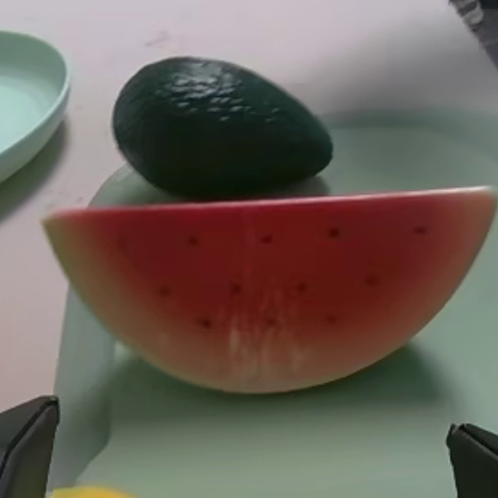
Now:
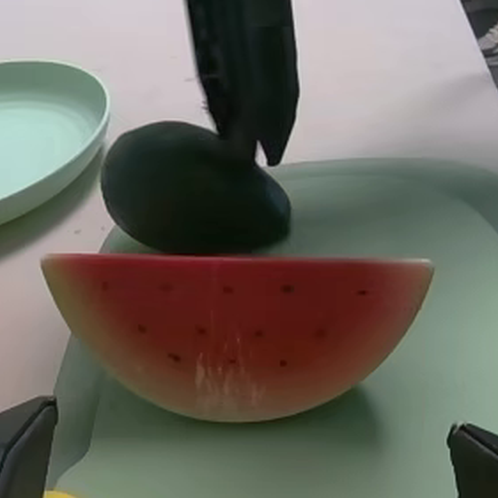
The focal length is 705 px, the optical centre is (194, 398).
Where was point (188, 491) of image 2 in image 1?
[237, 475]
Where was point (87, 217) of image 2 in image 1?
[63, 187]
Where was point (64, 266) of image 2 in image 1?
[72, 224]
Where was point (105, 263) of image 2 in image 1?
[121, 217]
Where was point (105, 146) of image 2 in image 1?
[68, 115]
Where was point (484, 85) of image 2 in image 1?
[462, 35]
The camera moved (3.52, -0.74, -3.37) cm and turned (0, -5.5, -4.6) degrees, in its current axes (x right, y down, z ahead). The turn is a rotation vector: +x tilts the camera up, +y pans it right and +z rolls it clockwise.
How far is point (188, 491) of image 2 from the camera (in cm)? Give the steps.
Match in image 1: (237, 475)
Lens distortion: small
Without the rotation = (237, 475) rotated by (0, 5.5, 4.6) degrees = (299, 482)
Disparity in x = 299 - 188 = 111 px
Pixels from centre = 299 - 194 = 105 px
Depth = (focal length × move right - pixels from centre × move ahead) / disparity = (705 × 3.52 - 105 × (-3.37)) / 111 = (2481.6 - (-353.85)) / 111 = 2835.45 / 111 = 25.5 cm
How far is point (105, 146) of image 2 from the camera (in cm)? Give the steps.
Match in image 1: (68, 115)
Lens distortion: small
Without the rotation = (68, 115) rotated by (0, 5.5, 4.6) degrees = (160, 112)
Disparity in x = 160 - 105 = 55 px
Pixels from centre = 160 - 194 = -34 px
Depth = (focal length × move right - pixels from centre × move ahead) / disparity = (705 × 3.52 - (-34) × (-3.37)) / 55 = (2481.6 - 114.58) / 55 = 2367.02 / 55 = 43.0 cm
